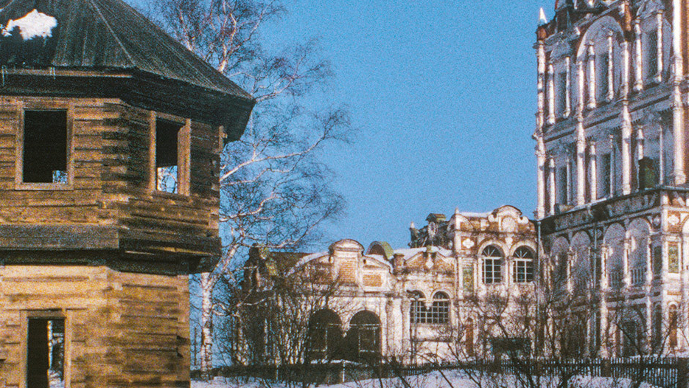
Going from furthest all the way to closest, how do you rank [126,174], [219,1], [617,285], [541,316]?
1. [617,285]
2. [219,1]
3. [541,316]
4. [126,174]

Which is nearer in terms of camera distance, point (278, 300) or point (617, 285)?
point (278, 300)

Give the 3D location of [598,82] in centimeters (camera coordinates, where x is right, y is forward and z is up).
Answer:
(1070, 5712, 466)

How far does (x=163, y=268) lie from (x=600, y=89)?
118 feet

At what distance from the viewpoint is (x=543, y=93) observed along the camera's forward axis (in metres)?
60.6

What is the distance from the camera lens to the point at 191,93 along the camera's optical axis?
24095 mm

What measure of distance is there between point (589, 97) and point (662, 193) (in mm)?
11169

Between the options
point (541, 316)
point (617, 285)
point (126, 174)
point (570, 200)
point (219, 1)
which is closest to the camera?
point (126, 174)

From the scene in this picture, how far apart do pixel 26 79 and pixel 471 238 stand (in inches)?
1255

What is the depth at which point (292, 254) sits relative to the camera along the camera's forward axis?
153 ft

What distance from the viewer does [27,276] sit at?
2297 cm

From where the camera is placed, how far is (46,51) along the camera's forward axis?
22.9 m

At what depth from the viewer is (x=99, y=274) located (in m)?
23.1

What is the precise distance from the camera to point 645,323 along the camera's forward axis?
47114 mm

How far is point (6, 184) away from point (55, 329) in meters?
10.5

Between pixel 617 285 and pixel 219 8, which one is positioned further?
pixel 617 285

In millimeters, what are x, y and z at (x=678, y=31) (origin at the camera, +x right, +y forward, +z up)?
(12765, 51628, 6198)

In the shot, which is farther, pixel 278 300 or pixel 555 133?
pixel 555 133

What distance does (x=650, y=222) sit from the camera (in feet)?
157

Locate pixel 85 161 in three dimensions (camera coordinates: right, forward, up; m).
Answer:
(-4.23, 22.73, 0.53)

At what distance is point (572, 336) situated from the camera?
1092 inches

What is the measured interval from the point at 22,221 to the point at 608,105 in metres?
37.3

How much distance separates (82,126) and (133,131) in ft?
2.84
